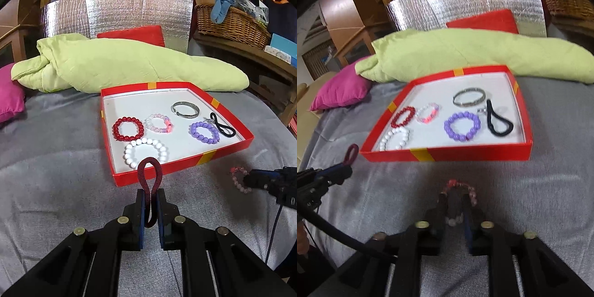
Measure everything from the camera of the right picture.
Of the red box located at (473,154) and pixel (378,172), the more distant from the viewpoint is pixel (378,172).
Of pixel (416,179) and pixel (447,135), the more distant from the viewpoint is pixel (447,135).
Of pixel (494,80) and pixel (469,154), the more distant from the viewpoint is pixel (494,80).
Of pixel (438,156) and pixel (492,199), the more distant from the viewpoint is pixel (438,156).
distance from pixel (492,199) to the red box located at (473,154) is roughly 5.3 cm
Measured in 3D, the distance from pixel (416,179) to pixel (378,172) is 8.0 cm.
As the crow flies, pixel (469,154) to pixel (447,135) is 6.1 cm.
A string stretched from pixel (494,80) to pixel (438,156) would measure 23.6 cm.
